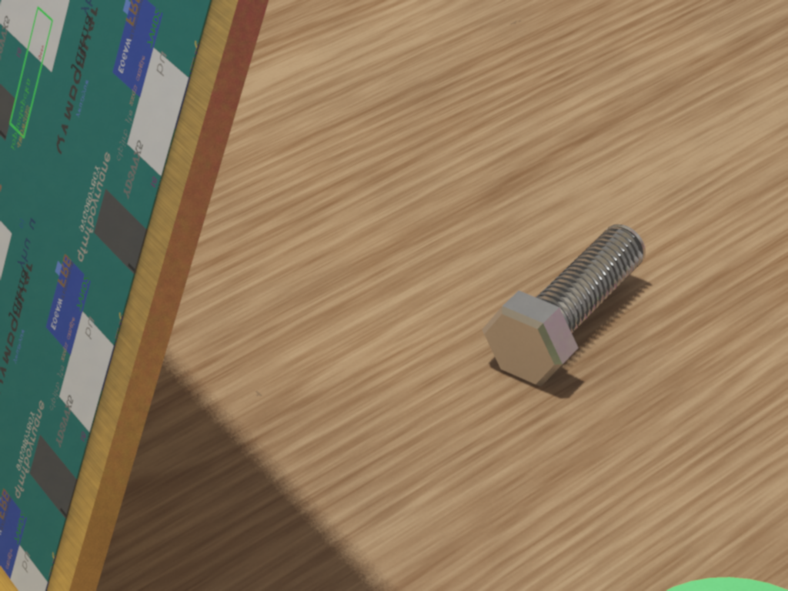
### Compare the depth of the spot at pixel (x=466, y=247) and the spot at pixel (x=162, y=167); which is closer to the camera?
The spot at pixel (x=162, y=167)

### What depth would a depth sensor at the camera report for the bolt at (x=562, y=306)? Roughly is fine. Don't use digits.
Five hundred ninety-three millimetres

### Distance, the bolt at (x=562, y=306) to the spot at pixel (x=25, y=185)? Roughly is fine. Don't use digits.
One hundred seventy-nine millimetres

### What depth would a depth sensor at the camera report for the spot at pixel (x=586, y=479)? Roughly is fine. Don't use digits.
Five hundred fifty-nine millimetres

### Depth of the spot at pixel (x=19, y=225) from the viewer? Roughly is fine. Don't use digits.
Four hundred ninety-four millimetres

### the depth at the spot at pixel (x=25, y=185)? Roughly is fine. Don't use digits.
Four hundred ninety millimetres

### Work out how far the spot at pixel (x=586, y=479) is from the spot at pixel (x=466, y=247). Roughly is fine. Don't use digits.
One hundred sixteen millimetres

